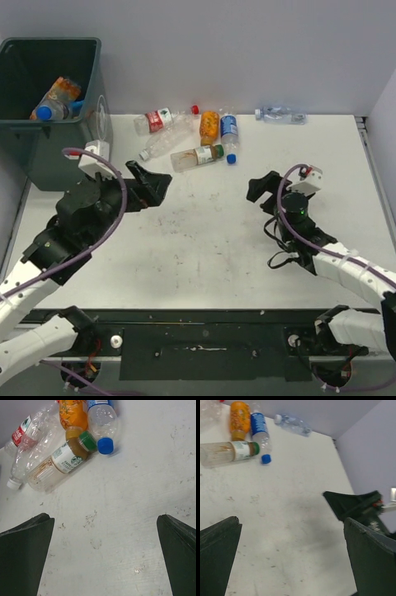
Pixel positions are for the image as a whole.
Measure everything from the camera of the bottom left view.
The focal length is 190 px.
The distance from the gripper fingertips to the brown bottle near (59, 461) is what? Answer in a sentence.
The gap from the gripper tips to the brown bottle near (59, 461) is around 272 millimeters.

